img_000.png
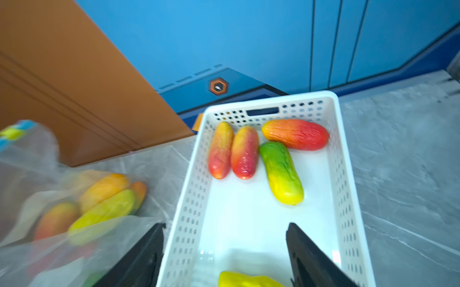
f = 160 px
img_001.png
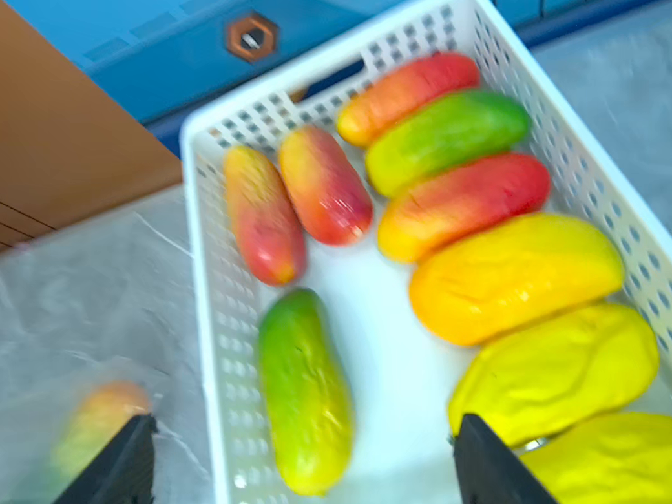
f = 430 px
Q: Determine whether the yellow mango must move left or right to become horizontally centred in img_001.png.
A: left
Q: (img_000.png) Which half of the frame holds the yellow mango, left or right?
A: left
